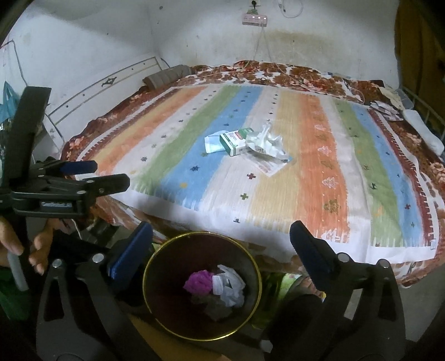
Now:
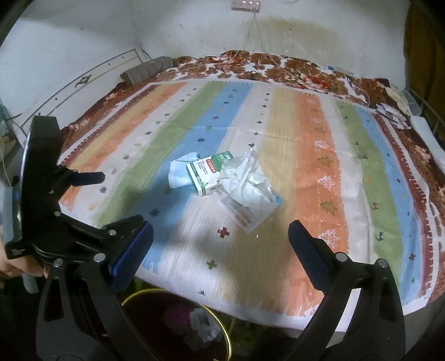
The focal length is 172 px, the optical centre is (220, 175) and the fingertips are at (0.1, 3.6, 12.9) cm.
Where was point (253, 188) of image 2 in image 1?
[271, 145]
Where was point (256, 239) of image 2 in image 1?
[276, 180]
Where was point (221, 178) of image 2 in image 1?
[247, 142]
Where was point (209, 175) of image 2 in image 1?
[238, 140]
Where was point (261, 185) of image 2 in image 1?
[276, 142]
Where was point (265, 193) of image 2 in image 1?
[280, 148]
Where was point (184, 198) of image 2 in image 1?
[218, 158]
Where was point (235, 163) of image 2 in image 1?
[256, 133]
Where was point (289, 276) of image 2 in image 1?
[303, 204]
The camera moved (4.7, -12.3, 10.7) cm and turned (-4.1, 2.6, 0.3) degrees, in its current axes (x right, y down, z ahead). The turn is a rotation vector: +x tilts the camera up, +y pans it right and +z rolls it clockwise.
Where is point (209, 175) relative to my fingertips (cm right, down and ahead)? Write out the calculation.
Same point in image 1: (238, 140)
Lens distortion: small
Without the rotation = (238, 140) rotated by (4.1, -2.6, -0.3) degrees = (230, 127)
Disparity in y = 127 − 175 = -48 px
Pixels from centre = 127 − 175 = -48 px
Depth = (focal length × move down − pixels from centre × move ahead) / disparity = (172 × (-12.3) − (-48) × 10.7) / (-48) = (-2115.6 − (-513.6)) / (-48) = -1602 / (-48) = 33.4 cm
Right of the camera ≈ -2.3 cm
Down from the camera ≈ -0.1 cm
Offset = (right, down, depth) − fingertips = (-2.3, -0.1, 33.4) − (0.1, 3.6, 12.9) = (-2.4, -3.7, 20.5) cm
Between the fingers? no
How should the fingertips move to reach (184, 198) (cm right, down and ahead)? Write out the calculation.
Same point in image 1: (218, 158)
Lens distortion: small
Without the rotation = (218, 158) rotated by (4.1, -2.6, -0.3) degrees = (210, 145)
Disparity in y = 145 − 198 = -53 px
Pixels from centre = 145 − 175 = -30 px
Depth = (focal length × move down − pixels from centre × move ahead) / disparity = (172 × (-12.3) − (-30) × 10.7) / (-53) = (-2115.6 − (-321)) / (-53) = -1794.6 / (-53) = 33.9 cm
Right of the camera ≈ -7.3 cm
Down from the camera ≈ 4.7 cm
Offset = (right, down, depth) − fingertips = (-7.3, 4.7, 33.9) − (0.1, 3.6, 12.9) = (-7.4, 1.1, 21.0) cm
Between the fingers? no
